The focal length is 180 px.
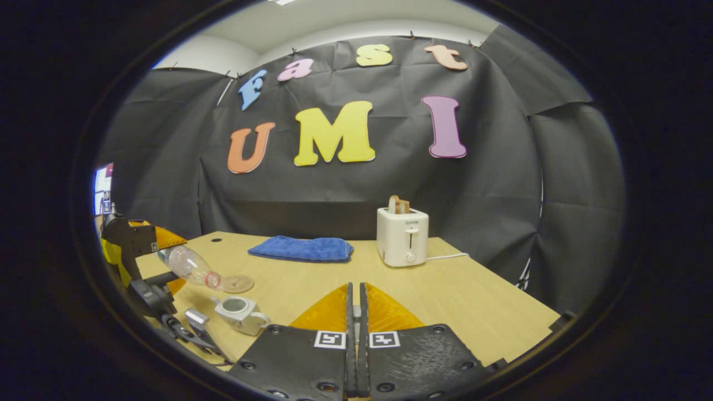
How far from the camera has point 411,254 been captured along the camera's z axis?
0.465m

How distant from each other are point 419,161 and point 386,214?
29.9 cm

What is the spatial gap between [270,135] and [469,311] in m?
1.091

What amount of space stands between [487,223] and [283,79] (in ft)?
4.610

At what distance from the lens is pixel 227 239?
0.690m

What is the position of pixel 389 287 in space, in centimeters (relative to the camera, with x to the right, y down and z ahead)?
(7.5, 22.3, 38.1)

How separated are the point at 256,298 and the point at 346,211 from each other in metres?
0.515

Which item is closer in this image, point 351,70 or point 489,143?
point 489,143

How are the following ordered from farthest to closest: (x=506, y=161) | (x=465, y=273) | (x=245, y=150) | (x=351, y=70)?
1. (x=245, y=150)
2. (x=351, y=70)
3. (x=506, y=161)
4. (x=465, y=273)

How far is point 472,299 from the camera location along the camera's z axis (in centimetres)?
27.2

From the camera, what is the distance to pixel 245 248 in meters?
0.609

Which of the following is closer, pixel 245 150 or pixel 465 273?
pixel 465 273

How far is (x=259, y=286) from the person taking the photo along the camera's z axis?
13.78 inches

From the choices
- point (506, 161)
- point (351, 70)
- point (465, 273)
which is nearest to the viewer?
point (465, 273)

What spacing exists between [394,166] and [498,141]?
0.491m

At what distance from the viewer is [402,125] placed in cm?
65.4

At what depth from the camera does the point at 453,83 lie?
54.8cm

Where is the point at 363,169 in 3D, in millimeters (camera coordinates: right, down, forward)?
(20, -167, 711)

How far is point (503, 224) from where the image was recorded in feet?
1.874

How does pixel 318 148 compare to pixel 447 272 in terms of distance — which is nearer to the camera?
pixel 447 272

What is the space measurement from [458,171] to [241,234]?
1127mm

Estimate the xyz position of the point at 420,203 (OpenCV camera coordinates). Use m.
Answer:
(0.252, -0.007, 0.689)

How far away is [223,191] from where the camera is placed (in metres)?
0.809
